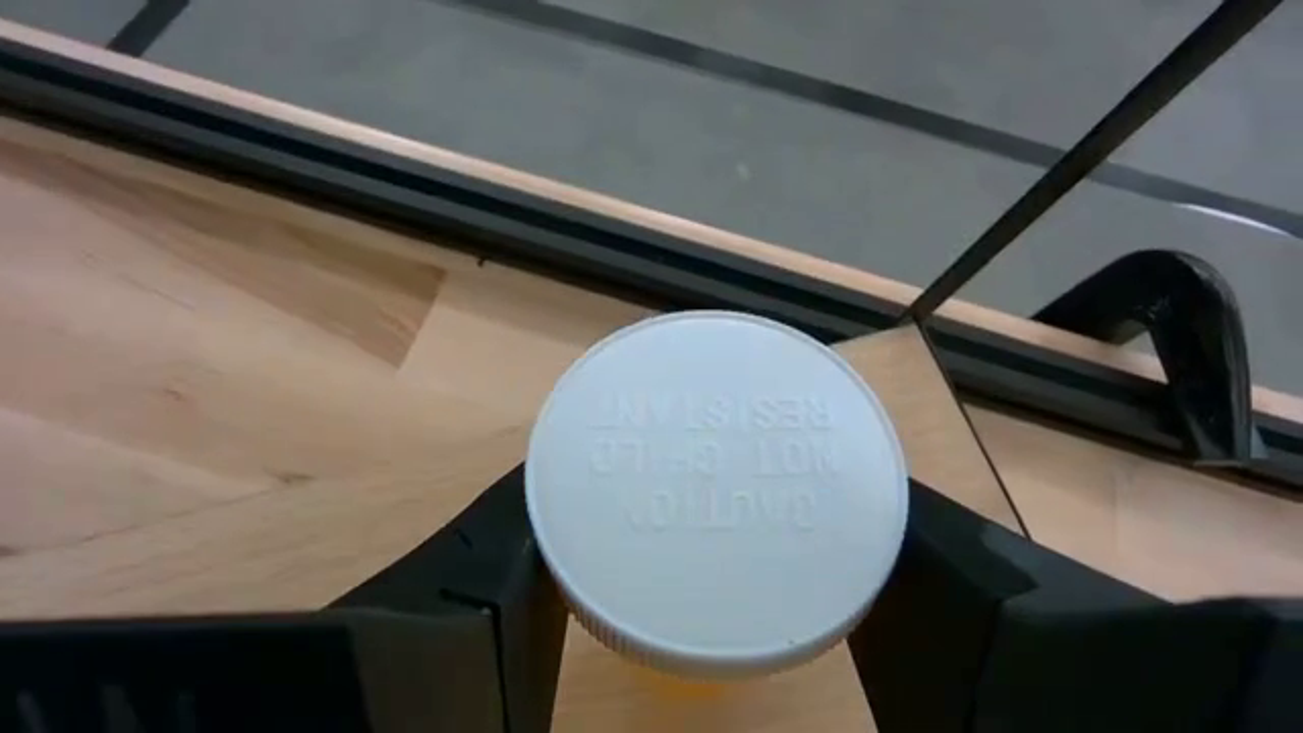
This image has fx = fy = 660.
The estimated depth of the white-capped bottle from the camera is 72 mm.
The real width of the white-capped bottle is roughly 41 mm.
